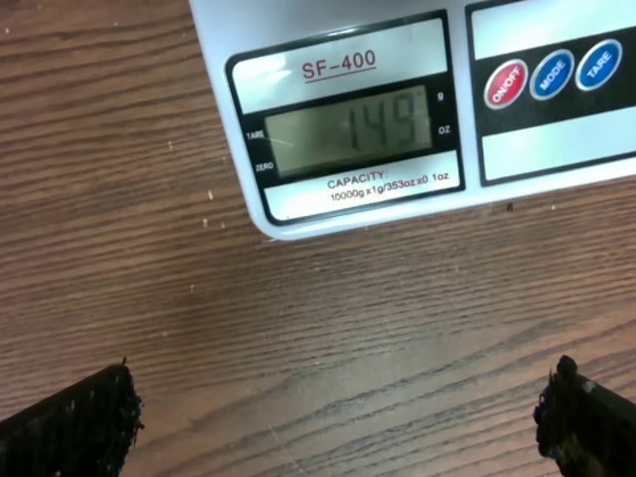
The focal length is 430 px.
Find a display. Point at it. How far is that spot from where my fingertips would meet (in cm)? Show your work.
Where the fingertips would meet: pixel (344, 391), depth ≈ 9.5 cm
Display: pixel (354, 131), depth ≈ 13.9 cm
Forward = object depth − fingertip depth = 13.9 − 9.5 = 4.4 cm
Right of the fingertips ≈ 0.3 cm
Down from the fingertips ≈ -6.8 cm
Distance = √(forward² + right² + down²) = √(4.4² + 0.3² + (-6.8)²) = 8.1 cm
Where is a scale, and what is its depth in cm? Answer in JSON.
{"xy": [414, 107], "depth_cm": 13.6}
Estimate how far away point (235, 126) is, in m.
0.137
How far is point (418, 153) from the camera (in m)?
0.141
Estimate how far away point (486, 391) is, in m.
0.183
